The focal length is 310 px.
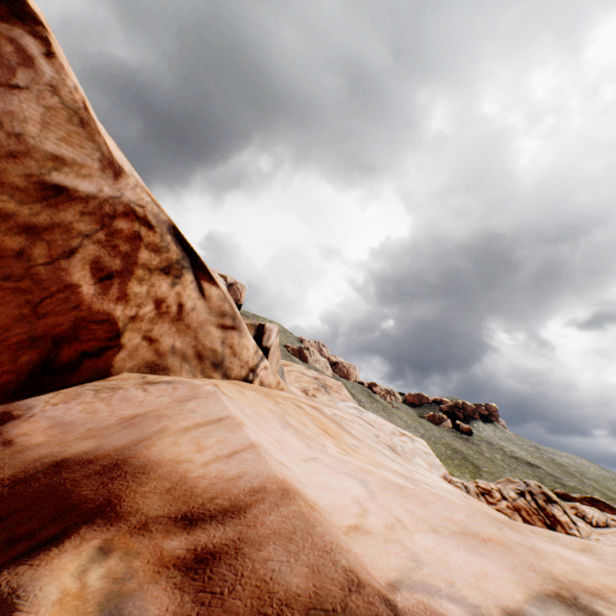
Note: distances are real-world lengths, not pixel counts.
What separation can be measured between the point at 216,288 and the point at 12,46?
5.66 metres

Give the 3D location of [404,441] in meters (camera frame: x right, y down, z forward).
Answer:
(6.51, 8.97, 20.72)

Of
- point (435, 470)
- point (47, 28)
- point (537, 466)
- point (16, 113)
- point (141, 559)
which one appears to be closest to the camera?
point (141, 559)

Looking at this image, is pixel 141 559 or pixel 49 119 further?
pixel 49 119

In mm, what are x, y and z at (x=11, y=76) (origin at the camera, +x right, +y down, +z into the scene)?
(-5163, -4025, 5355)

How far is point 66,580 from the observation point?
1.63 metres

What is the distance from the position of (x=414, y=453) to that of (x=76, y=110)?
22.1 meters

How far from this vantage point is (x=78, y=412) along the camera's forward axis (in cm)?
435

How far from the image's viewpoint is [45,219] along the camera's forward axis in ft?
17.4

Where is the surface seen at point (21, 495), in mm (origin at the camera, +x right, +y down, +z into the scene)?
(-2301, 1504, 2475)

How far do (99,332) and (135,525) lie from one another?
15.3 ft

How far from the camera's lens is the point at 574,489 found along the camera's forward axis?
6744cm

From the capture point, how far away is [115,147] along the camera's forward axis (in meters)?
6.64

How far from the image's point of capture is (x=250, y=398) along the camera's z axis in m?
5.41

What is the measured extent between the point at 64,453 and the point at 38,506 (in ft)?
3.24

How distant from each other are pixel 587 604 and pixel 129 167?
9.16 metres

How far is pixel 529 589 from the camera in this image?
2104mm

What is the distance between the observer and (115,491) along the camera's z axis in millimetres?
2361

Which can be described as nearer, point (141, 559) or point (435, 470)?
point (141, 559)

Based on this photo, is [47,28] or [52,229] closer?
[52,229]

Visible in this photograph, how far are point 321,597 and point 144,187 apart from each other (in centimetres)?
806

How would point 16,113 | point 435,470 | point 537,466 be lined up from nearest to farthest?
point 16,113 < point 435,470 < point 537,466

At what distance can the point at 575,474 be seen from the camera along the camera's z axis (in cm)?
7775
